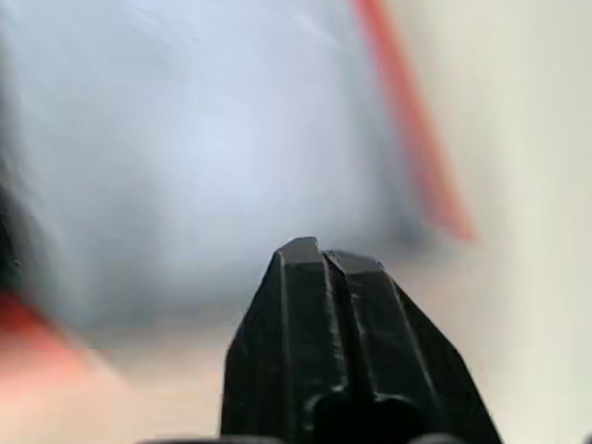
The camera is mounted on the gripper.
Give me the depth of the spot at (332, 50). Tell me briefly. Somewhere near 22.0 centimetres.
Find the distance between the spot at (146, 280) and the camera. Tell me briefly. It's 18.1 centimetres away.
Range to the spot at (343, 116)? Tell me briefly. Its depth is about 21.4 centimetres.
does the spot at (333, 60) sit further than 10 centimetres away from the lens
True or false? True.
